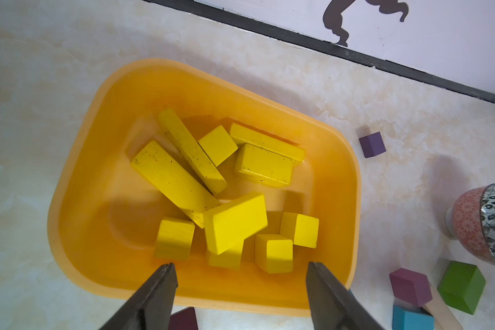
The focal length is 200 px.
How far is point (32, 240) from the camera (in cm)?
16.3
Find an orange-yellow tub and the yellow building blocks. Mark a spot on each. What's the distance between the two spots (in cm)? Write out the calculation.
Orange-yellow tub: at (84, 185), depth ~ 13.8 cm
Yellow building blocks: at (234, 224), depth ~ 16.4 cm
Gap across the image ~ 11.1 cm
Depth gap = 16.4 - 13.8 = 2.6 cm
Total distance = sqrt(gap across the image**2 + depth gap**2) = sqrt(11.1**2 + 2.6**2) = 11.4 cm
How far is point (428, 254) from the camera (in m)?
0.315
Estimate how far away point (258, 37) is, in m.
0.274
